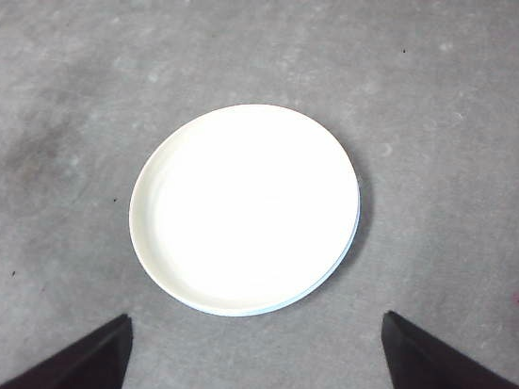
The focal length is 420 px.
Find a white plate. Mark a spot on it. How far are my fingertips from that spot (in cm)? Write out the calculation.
Where the fingertips would meet: pixel (260, 326), depth ≈ 12.3 cm
White plate: pixel (244, 217), depth ≈ 39.9 cm
Ahead = object depth − fingertip depth = 39.9 − 12.3 = 27.6 cm
Right of the fingertips ≈ -1.3 cm
Down from the fingertips ≈ -3.7 cm
Total distance = √(ahead² + right² + down²) = √(27.6² + (-1.3)² + (-3.7)²) = 27.9 cm
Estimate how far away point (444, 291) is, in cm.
33.4
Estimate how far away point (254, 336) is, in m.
0.351
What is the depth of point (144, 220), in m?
0.406
